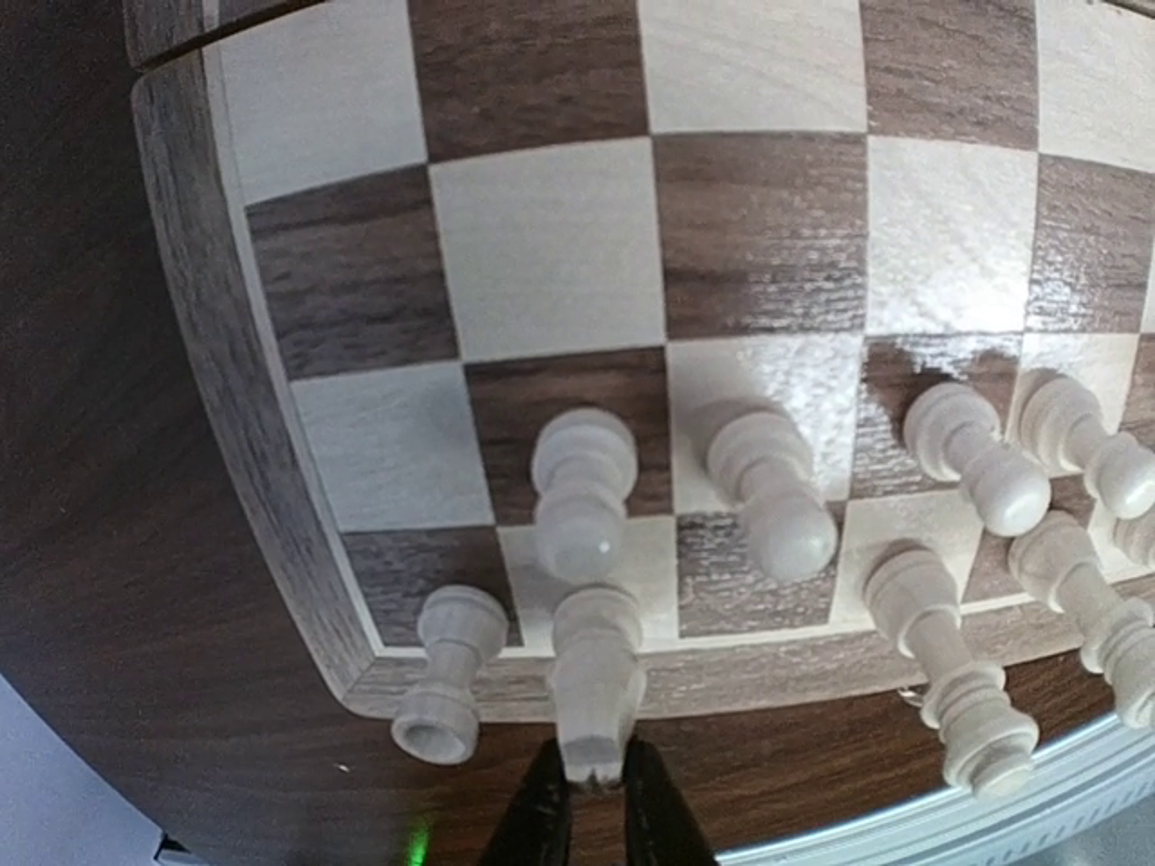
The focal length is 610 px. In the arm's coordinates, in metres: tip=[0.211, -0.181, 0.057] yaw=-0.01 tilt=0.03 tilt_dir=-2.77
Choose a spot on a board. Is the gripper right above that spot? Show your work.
Board: at (212, 361)
Spot straight below the gripper: (604, 657)
Gap right in the image: about -0.068 m
Gap up in the image: about 0.063 m
Image right, in the arm's axes = (cos(yaw), sin(yaw)) = (cos(-0.01), sin(-0.01)) = (1.000, -0.010)
Image up, in the arm's axes = (-sin(yaw), cos(yaw)) = (0.010, 1.000)
Move = gap right * image right + gap up * image up = -0.068 * (1.000, -0.010) + 0.063 * (0.010, 1.000) = (-0.067, 0.064) m
Goal = tip + move = (0.211, -0.181) + (-0.067, 0.064) = (0.144, -0.117) m
Length of the move = sqrt((-0.067)^2 + 0.064^2) = 0.093 m
Lined up (within 0.02 m)? 0.093 >= 0.02, so no
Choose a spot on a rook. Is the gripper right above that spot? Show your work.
Rook: at (452, 673)
Spot straight below the gripper: (604, 657)
Gap right in the image: about -0.025 m
Gap up in the image: about 0.013 m, ignoring height (the point only appears below the landing spot because of the viewpoint)
Image right, in the arm's axes = (cos(yaw), sin(yaw)) = (cos(-0.01), sin(-0.01)) = (1.000, -0.010)
Image up, in the arm's axes = (-sin(yaw), cos(yaw)) = (0.010, 1.000)
Move = gap right * image right + gap up * image up = -0.025 * (1.000, -0.010) + 0.013 * (0.010, 1.000) = (-0.025, 0.013) m
Goal = tip + move = (0.211, -0.181) + (-0.025, 0.013) = (0.186, -0.168) m
Length of the move = sqrt((-0.025)^2 + 0.013^2) = 0.028 m
Lined up (within 0.02 m)? 0.028 >= 0.02, so no
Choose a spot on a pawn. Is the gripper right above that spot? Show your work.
Pawn: at (582, 484)
Spot straight below the gripper: (604, 657)
Gap right in the image: about -0.002 m
Gap up in the image: about 0.050 m
Image right, in the arm's axes = (cos(yaw), sin(yaw)) = (cos(-0.01), sin(-0.01)) = (1.000, -0.010)
Image up, in the arm's axes = (-sin(yaw), cos(yaw)) = (0.010, 1.000)
Move = gap right * image right + gap up * image up = -0.002 * (1.000, -0.010) + 0.050 * (0.010, 1.000) = (-0.002, 0.050) m
Goal = tip + move = (0.211, -0.181) + (-0.002, 0.050) = (0.209, -0.131) m
Length of the move = sqrt((-0.002)^2 + 0.050^2) = 0.050 m
Lined up (within 0.02 m)? 0.050 >= 0.02, so no
